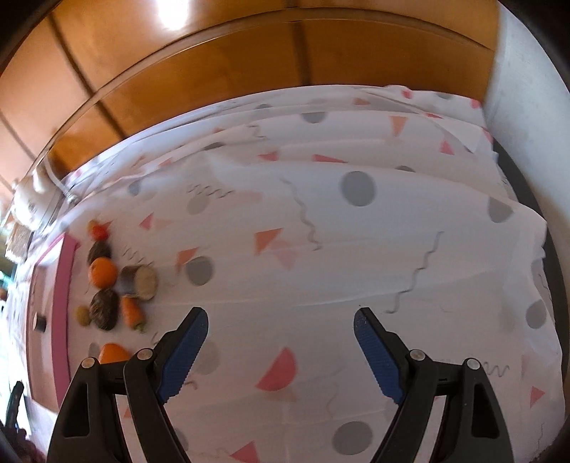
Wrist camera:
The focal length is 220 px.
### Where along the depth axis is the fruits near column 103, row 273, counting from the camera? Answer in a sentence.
From where the picture was taken, the fruits near column 103, row 273 is about 7.5 inches away.

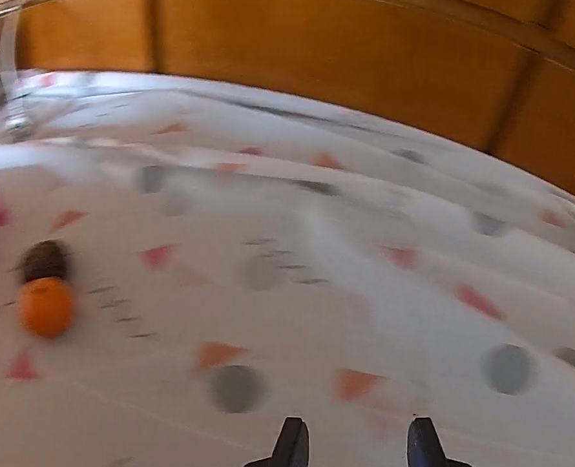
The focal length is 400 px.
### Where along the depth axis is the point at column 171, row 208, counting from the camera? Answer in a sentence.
From where the picture was taken, the point at column 171, row 208 is about 12.2 inches away.

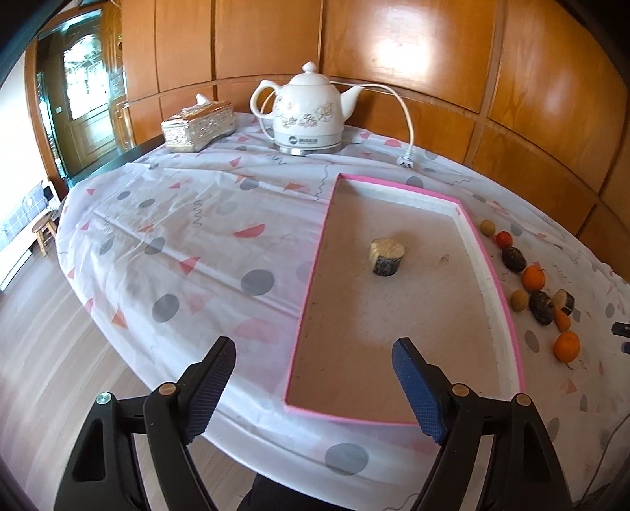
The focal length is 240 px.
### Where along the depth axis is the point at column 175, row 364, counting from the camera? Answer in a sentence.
From where the picture was taken, the point at column 175, row 364 is about 6.7 inches away.

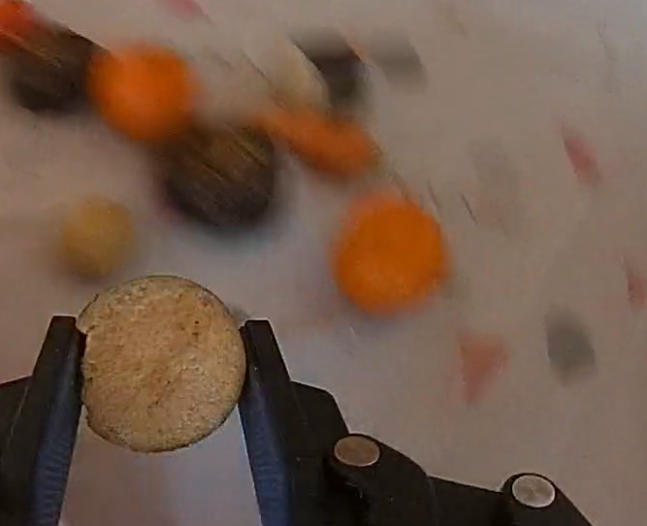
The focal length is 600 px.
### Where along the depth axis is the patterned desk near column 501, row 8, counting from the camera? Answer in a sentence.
From where the picture was taken, the patterned desk near column 501, row 8 is about 14.6 inches away.

